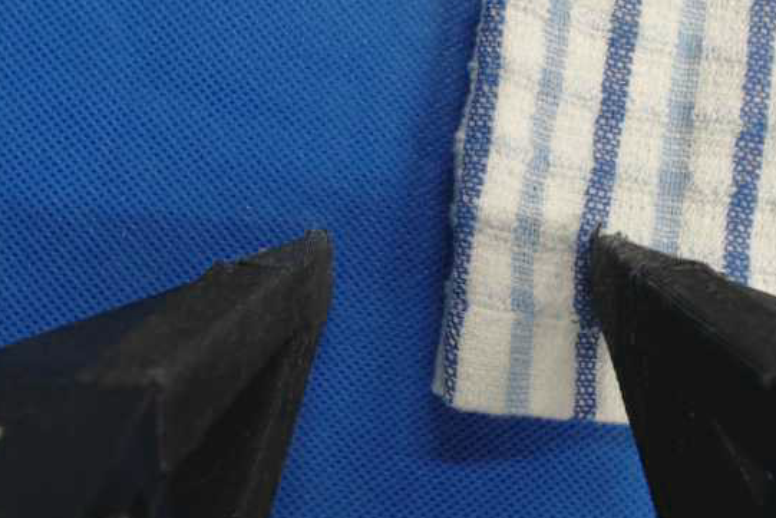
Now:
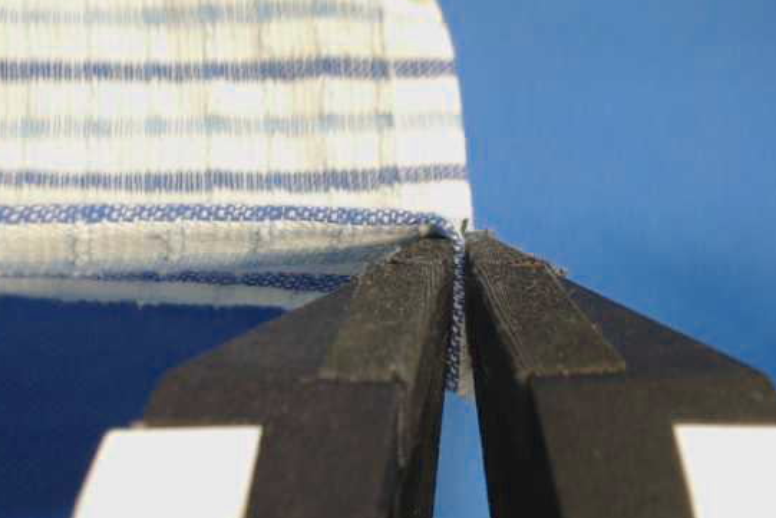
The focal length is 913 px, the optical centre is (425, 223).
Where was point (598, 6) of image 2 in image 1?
out of view
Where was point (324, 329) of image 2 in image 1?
on the gripper
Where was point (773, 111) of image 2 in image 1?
out of view
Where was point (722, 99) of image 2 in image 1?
out of view
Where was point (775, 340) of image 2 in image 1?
out of view
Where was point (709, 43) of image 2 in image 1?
out of view
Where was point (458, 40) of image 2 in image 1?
out of view
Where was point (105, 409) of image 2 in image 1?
out of view
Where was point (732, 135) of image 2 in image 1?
out of view
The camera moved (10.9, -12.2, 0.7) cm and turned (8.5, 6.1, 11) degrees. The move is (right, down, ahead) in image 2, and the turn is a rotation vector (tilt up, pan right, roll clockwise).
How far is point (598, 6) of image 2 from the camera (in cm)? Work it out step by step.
Same point in image 1: out of view, so can't triangulate
Estimated depth ≈ 24.3 cm
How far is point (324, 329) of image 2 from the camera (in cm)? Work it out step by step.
Same point in image 1: it moves with the camera, so can't triangulate
Estimated depth ≈ 9.6 cm
